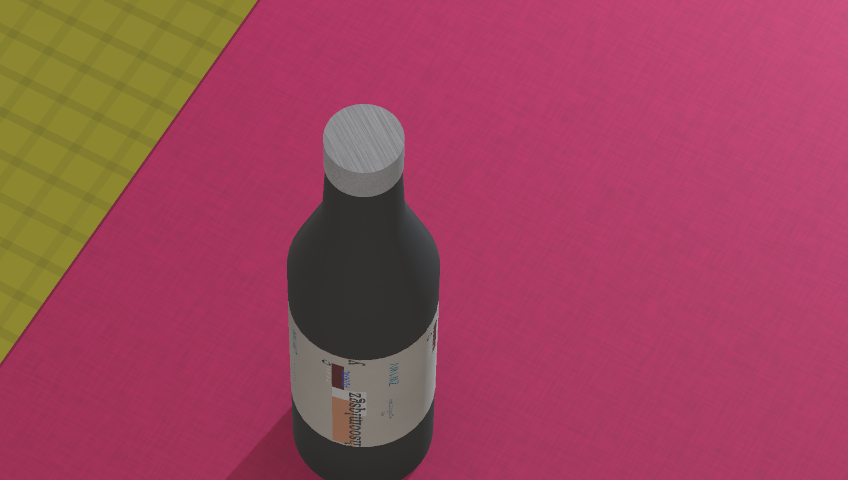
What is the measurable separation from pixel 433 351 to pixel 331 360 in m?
0.05

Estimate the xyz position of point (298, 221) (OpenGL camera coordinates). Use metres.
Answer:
(-0.055, 0.008, -1.483)

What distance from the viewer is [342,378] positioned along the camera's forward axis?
4.372ft

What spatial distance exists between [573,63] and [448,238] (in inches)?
4.29

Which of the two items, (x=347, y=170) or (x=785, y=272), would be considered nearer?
(x=347, y=170)

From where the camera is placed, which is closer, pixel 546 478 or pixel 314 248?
pixel 314 248

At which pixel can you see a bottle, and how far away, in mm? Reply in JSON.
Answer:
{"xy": [363, 310], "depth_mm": 1291}

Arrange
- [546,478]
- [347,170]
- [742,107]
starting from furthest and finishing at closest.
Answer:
[742,107], [546,478], [347,170]

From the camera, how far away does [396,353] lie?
4.328 ft

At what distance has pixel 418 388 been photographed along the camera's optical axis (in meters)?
1.36

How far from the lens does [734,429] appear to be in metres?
1.43

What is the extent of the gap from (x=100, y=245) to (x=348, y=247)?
0.23 m

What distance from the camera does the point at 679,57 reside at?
5.020 feet

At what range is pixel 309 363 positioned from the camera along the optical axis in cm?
133.8

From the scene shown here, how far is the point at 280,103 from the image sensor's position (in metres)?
1.51

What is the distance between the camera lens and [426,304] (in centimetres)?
130.5

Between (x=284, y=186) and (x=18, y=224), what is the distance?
876 millimetres

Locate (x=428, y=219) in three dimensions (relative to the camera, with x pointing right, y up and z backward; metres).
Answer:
(0.002, 0.009, -1.484)
